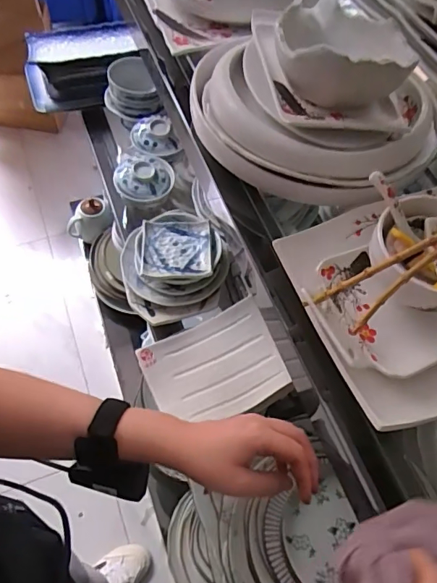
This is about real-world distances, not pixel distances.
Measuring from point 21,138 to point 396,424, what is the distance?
211.6cm

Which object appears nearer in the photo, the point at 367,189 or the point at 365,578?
the point at 365,578

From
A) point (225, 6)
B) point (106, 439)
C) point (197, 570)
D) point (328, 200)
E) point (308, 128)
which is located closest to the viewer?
point (106, 439)

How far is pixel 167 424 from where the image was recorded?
1.310ft

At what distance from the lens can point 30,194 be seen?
6.242 feet

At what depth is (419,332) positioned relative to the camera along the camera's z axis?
448 millimetres

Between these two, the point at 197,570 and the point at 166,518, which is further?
the point at 166,518

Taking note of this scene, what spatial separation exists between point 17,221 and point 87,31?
951mm

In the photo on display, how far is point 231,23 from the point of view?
0.715 metres

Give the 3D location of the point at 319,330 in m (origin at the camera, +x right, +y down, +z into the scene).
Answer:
(0.096, 0.038, 0.441)

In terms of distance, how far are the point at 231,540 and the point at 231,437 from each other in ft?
0.926

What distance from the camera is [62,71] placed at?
1102 millimetres

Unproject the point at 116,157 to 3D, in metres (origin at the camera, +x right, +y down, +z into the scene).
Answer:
(-0.248, -0.325, 1.118)

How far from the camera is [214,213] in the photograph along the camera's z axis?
96.8cm

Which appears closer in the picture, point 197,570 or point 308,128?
point 308,128

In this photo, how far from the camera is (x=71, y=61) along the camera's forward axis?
109.8cm

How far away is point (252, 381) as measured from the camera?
0.660m

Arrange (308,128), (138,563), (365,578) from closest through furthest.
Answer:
1. (365,578)
2. (308,128)
3. (138,563)

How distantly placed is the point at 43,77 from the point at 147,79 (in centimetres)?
27.8

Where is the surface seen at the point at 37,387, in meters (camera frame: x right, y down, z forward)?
(-0.158, 0.084, 0.403)

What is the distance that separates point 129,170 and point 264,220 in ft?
1.584

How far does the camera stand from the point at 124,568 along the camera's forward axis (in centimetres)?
115.5

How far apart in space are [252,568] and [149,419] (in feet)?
0.947
